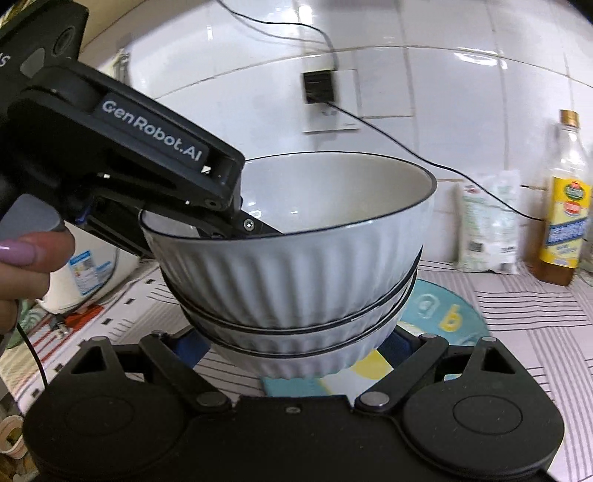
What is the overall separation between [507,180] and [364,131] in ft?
0.76

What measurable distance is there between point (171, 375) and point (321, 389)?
16.2 centimetres

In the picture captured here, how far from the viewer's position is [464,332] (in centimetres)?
20.5

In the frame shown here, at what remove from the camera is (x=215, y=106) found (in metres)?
0.41

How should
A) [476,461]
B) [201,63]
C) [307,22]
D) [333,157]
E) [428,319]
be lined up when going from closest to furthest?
[476,461], [333,157], [428,319], [307,22], [201,63]

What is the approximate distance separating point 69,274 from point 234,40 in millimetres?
479

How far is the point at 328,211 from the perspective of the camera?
156 mm

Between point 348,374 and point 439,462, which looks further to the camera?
point 348,374

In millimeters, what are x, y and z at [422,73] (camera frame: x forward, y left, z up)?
(297, -187, 265)

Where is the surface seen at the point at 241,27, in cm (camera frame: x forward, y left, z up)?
(33.5, 8.6, 38.5)

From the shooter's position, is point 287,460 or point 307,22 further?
point 307,22

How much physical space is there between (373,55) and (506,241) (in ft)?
1.08

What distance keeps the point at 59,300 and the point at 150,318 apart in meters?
0.20

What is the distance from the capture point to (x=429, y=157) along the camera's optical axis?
0.35m

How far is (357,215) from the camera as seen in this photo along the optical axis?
148mm

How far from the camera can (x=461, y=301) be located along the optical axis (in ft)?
0.75

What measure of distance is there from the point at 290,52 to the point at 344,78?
0.321 feet

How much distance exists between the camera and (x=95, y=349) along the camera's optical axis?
71 millimetres

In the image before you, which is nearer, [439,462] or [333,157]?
[439,462]

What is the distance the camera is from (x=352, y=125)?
1.191ft

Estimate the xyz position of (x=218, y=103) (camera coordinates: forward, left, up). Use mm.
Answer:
(410, 127, 267)

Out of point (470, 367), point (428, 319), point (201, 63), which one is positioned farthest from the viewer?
point (201, 63)

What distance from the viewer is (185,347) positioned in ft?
0.34
